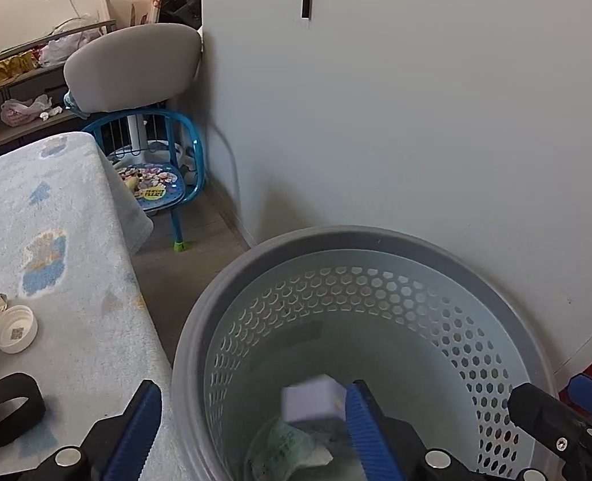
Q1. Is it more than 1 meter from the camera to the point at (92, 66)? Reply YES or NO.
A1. NO

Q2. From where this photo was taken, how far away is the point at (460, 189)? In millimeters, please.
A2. Roughly 340 millimeters

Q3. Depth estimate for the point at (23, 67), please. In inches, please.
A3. Roughly 44.0 inches

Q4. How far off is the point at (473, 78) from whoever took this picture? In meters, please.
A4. Roughly 0.284 meters

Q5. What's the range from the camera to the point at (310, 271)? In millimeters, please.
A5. Roughly 291 millimeters

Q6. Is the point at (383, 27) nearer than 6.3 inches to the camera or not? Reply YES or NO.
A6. NO

